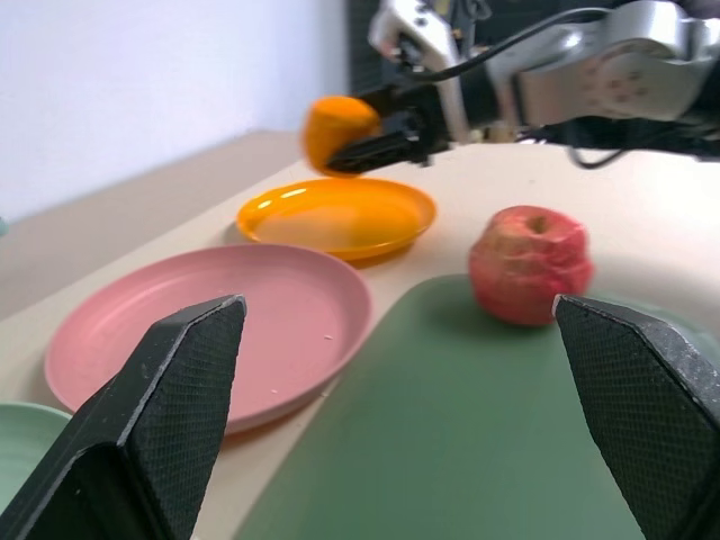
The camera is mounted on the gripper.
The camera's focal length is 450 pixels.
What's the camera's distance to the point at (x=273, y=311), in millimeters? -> 311 mm.
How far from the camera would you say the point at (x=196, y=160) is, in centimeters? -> 69.1 cm.
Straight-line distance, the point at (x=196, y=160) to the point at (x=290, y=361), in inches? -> 20.9 in.
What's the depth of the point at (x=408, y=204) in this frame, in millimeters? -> 470 mm.
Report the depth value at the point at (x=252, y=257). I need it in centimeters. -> 35.3 cm.
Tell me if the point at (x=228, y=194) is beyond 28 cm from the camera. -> Yes.
